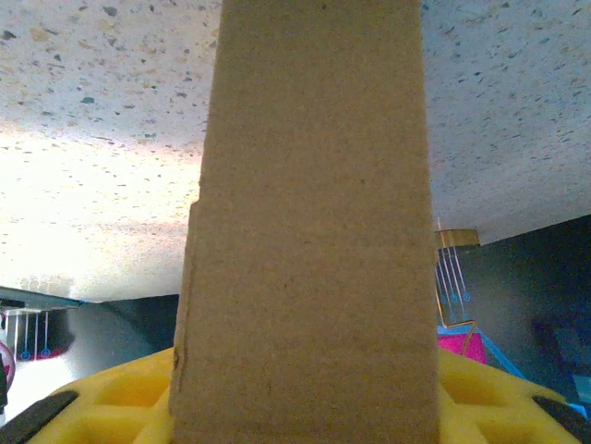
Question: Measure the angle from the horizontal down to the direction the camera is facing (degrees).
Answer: 14

